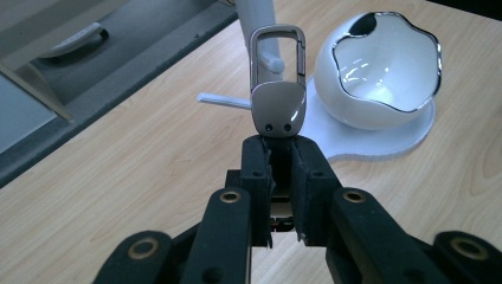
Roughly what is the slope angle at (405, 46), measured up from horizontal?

72 degrees.

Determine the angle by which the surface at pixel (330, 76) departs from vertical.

21 degrees.

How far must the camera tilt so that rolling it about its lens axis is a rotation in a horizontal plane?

33 degrees.

